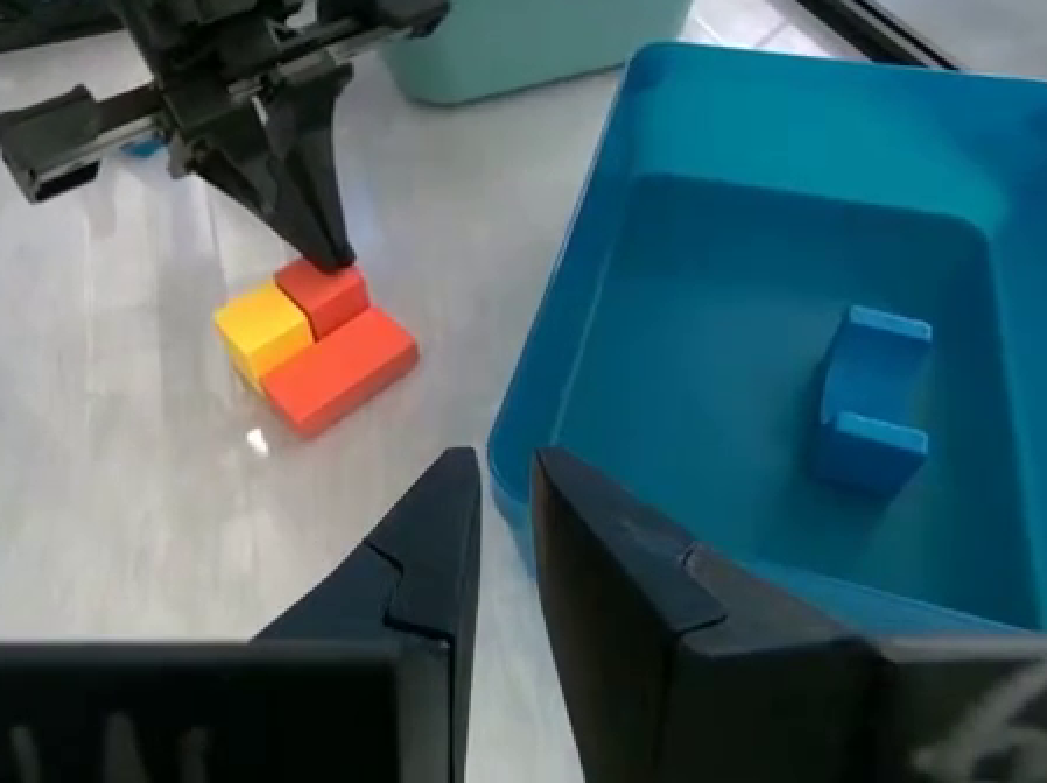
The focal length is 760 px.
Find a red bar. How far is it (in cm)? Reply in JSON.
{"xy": [343, 376], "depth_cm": 30.1}
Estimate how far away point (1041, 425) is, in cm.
26.7
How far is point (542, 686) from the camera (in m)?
0.235
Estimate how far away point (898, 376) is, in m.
0.277
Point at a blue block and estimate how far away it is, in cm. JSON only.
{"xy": [873, 381], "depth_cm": 27.9}
